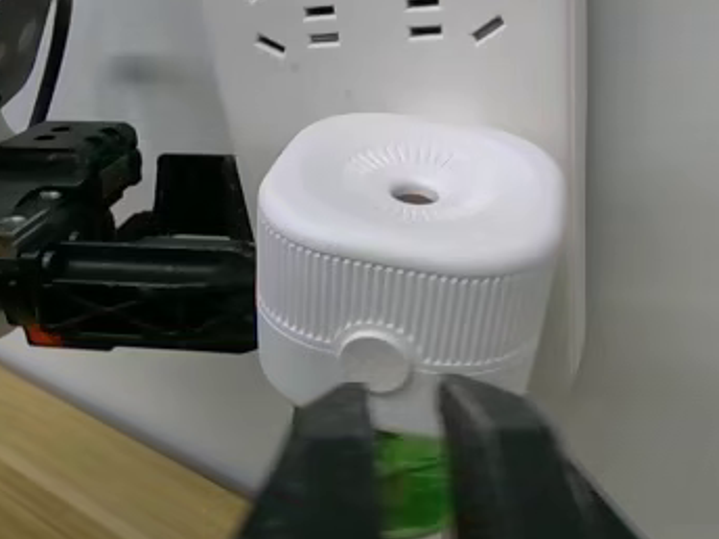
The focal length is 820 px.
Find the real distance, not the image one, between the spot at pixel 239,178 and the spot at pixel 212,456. 10.2 in
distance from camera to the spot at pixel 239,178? 10.0 in
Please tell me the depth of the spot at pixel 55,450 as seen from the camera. 18.7 in
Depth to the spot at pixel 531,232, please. 5.3 in
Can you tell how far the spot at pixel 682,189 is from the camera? 8.9 in
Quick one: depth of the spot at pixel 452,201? 5.8 in
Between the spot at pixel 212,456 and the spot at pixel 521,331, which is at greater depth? The spot at pixel 212,456
